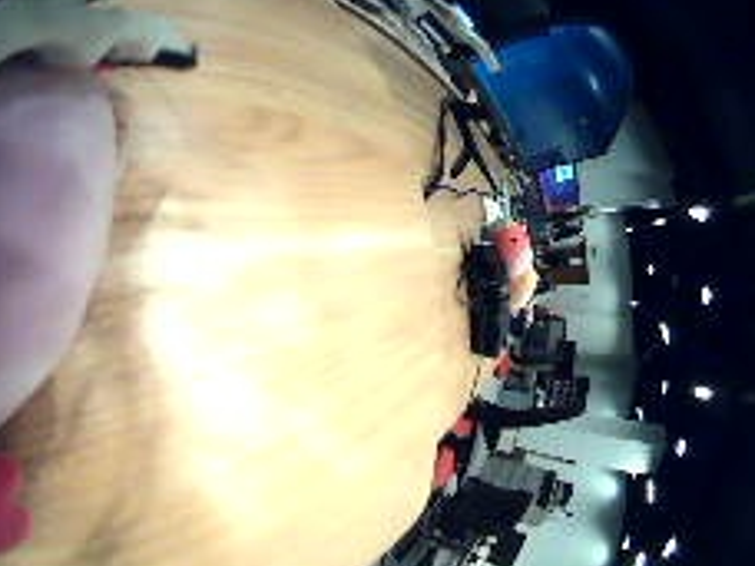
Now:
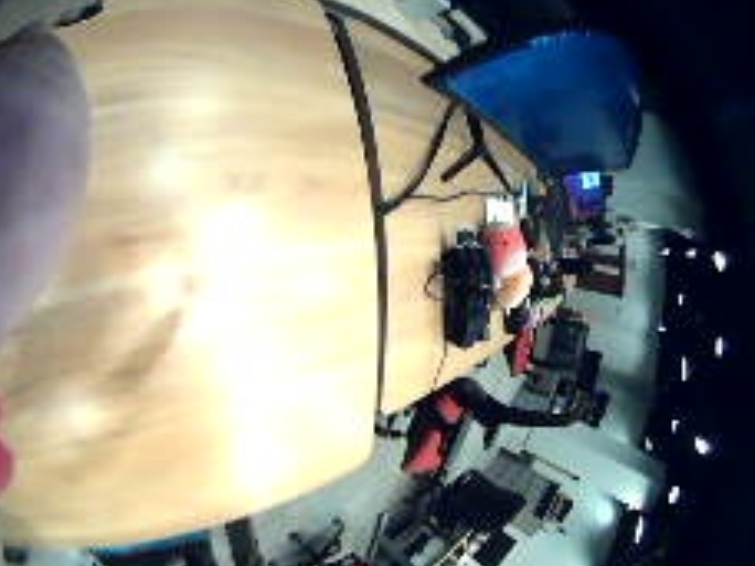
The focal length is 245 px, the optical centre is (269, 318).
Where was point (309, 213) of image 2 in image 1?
[367, 184]
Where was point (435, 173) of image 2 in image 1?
[448, 169]
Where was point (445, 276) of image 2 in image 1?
[469, 279]
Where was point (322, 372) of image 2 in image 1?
[395, 420]
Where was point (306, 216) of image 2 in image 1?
[364, 187]
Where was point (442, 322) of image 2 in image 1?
[468, 329]
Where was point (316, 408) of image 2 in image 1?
[385, 471]
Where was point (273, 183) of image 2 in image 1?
[318, 133]
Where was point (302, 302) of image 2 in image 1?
[373, 319]
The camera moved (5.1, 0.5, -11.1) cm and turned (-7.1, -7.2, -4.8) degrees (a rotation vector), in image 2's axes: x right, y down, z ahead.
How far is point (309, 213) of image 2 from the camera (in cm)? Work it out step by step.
In image 1: (367, 184)
Lens distortion: too large to triangulate
Estimated depth ≈ 23.7 cm
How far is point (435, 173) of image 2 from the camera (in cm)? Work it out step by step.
In image 1: (448, 169)
Lens distortion: too large to triangulate
Estimated depth ≈ 35.7 cm
